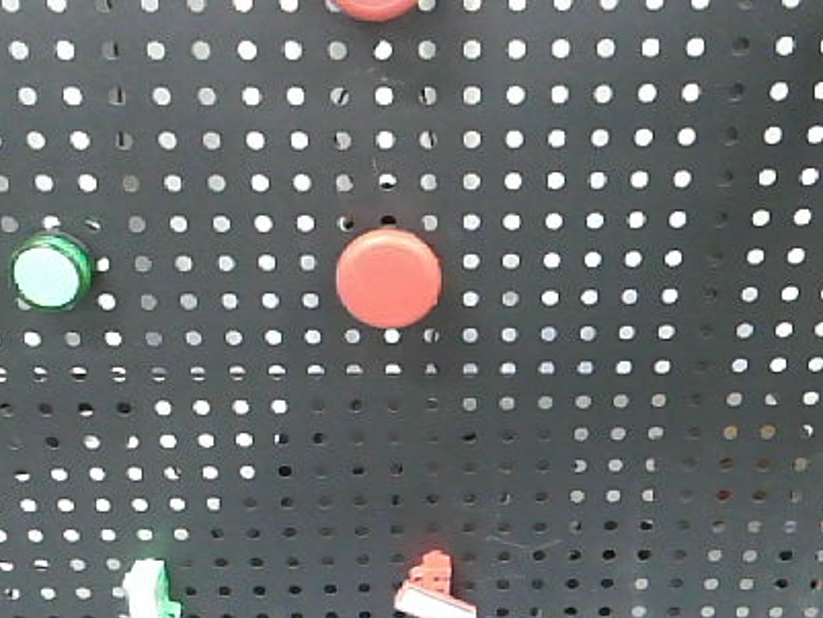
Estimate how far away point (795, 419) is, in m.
0.428
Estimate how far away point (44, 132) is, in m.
0.369
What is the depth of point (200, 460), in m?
0.427
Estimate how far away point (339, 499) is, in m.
0.438
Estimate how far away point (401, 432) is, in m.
0.425
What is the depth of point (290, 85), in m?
0.361
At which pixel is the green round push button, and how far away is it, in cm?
(50, 272), 37.8 cm
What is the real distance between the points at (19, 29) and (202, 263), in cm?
10.1
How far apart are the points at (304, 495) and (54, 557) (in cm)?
11.9
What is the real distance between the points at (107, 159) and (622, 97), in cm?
19.0
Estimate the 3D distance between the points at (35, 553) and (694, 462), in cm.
29.4
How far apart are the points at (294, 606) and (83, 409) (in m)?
0.130
